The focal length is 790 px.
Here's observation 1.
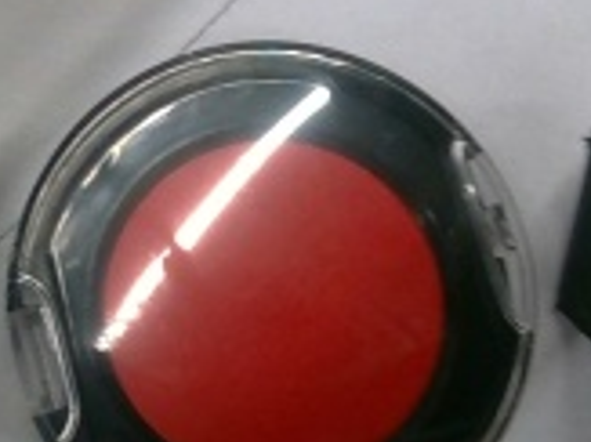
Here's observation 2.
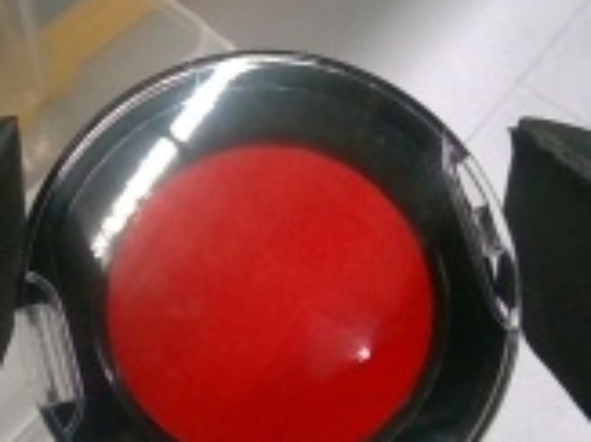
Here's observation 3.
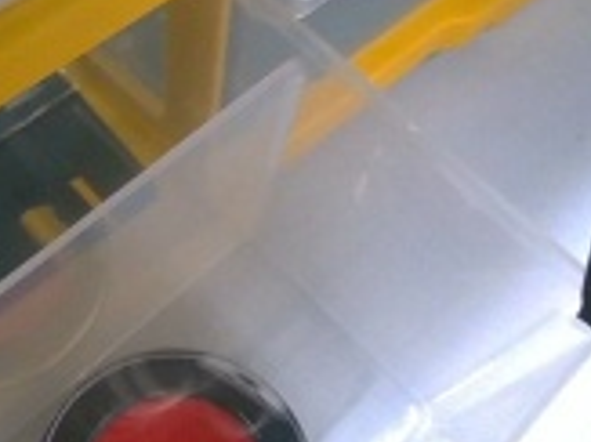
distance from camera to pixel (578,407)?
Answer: 23.3 cm
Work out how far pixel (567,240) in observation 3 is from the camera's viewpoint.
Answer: 25.9 cm
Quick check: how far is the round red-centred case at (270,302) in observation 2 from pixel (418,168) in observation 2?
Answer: 2.3 cm
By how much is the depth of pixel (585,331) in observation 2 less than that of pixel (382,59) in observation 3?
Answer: 15.7 cm
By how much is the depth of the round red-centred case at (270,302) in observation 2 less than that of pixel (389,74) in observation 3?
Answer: 17.1 cm
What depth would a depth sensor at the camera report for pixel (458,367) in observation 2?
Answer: 8.9 cm
